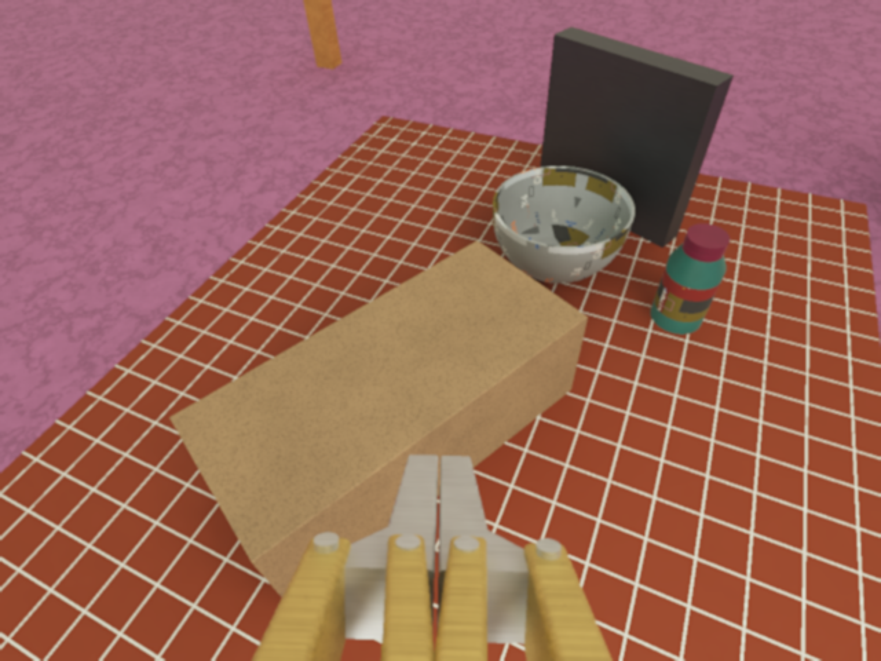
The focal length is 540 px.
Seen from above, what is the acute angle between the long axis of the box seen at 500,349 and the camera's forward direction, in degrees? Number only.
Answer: 53
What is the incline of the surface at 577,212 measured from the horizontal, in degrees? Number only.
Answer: 61
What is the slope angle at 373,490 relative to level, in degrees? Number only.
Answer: 90
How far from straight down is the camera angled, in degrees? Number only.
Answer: 42
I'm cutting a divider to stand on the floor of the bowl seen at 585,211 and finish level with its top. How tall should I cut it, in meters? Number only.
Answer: 0.063
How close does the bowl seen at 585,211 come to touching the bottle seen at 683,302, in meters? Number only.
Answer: 0.040
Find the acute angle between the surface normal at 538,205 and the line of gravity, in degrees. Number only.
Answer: 65
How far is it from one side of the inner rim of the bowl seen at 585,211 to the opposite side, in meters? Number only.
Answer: 0.118
